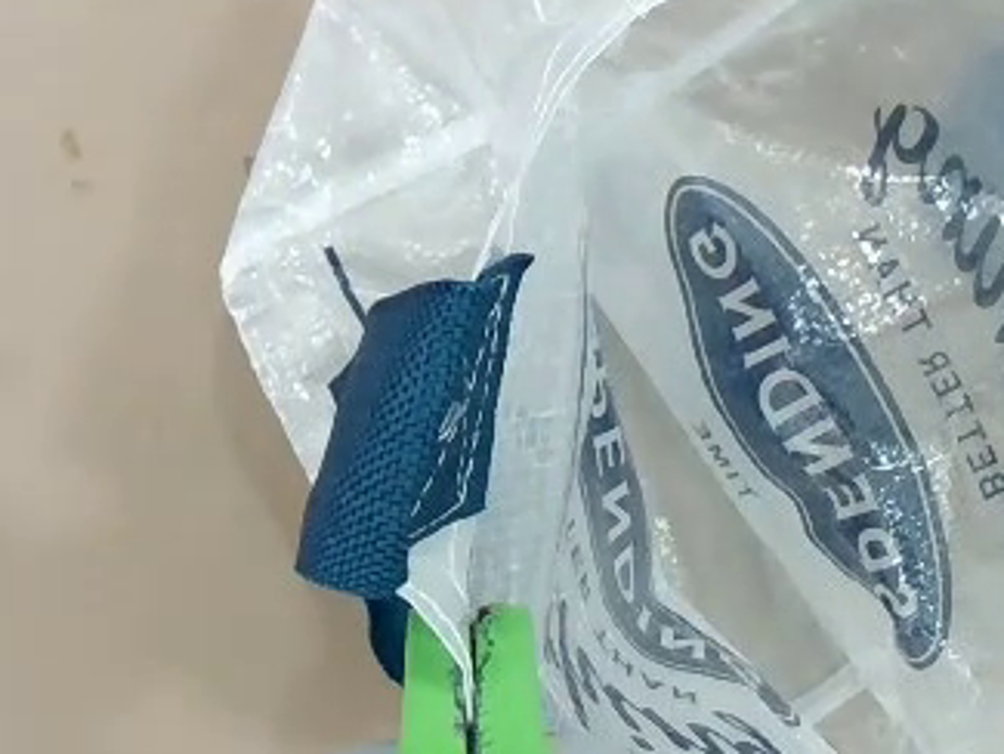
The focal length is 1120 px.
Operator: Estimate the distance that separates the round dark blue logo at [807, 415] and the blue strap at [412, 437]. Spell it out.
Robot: Eight inches
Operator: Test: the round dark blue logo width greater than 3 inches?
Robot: No
